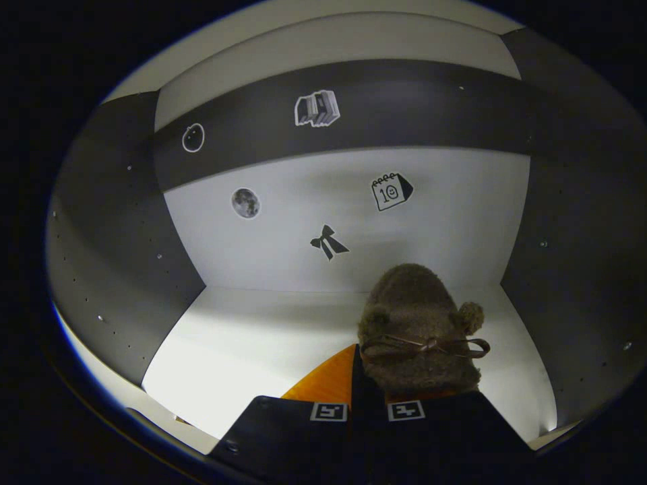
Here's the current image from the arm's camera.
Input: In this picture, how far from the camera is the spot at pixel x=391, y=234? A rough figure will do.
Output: Estimated at 24 centimeters.
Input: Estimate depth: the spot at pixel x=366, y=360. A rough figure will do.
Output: Estimated at 10 centimeters.
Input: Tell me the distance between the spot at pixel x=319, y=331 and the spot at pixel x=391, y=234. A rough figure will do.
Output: It comes to 16 centimeters.
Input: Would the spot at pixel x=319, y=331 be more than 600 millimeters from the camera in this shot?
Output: no
